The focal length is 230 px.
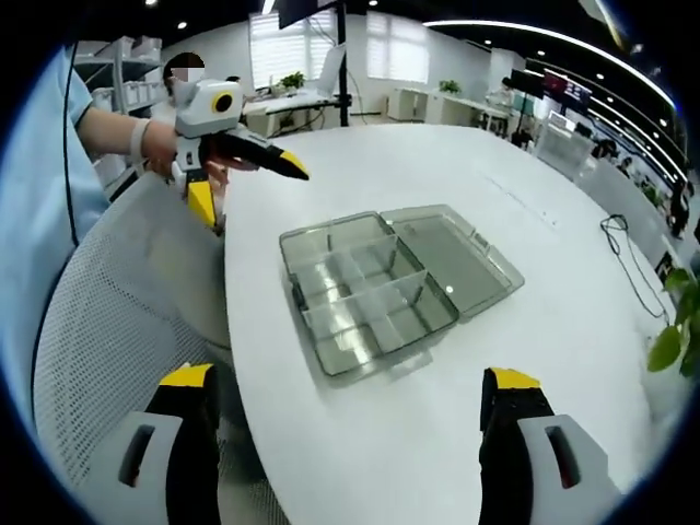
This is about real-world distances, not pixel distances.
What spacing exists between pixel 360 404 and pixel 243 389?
4.07 inches

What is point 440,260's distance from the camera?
23.8cm

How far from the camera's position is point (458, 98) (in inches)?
106.80

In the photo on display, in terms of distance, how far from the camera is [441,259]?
239 millimetres

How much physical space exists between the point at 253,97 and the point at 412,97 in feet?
9.925

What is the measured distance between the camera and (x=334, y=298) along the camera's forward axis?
239mm

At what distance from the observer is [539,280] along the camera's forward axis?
0.247m

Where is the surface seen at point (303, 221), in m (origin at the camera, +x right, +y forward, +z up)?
(-0.070, 0.332, 0.068)

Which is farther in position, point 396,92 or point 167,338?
point 396,92

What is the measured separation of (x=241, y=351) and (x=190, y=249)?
0.514 ft

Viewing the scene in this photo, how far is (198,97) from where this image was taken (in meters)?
0.150

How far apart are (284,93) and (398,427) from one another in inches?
133.90

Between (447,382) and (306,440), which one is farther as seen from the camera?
(447,382)

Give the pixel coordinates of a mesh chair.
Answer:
(120, 329)

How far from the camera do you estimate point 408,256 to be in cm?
22.5

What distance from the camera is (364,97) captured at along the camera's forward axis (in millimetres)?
3865

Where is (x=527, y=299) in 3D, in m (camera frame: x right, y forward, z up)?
(0.222, 0.228, -0.039)

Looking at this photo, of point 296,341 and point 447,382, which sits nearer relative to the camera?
point 447,382
